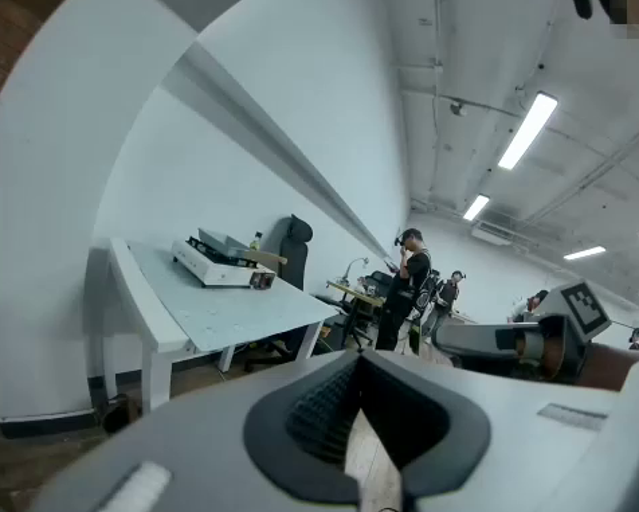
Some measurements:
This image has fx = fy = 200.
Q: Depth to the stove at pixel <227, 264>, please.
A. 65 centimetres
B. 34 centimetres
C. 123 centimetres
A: A
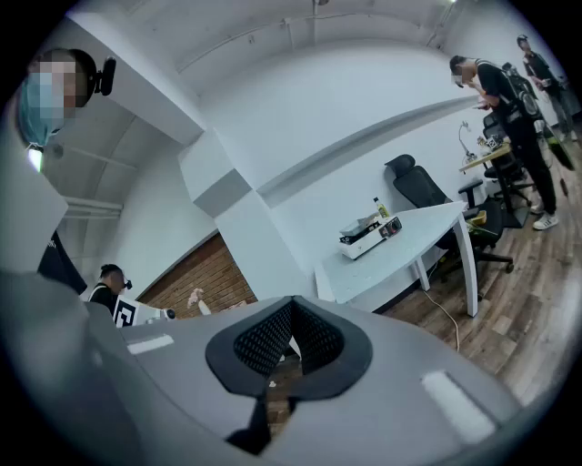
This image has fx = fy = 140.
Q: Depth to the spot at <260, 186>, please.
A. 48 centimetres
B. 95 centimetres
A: B
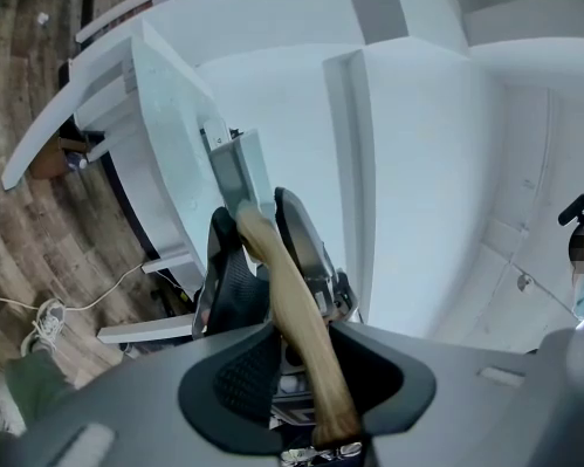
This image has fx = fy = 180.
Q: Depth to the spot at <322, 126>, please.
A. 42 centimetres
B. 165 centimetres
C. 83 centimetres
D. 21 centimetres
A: C
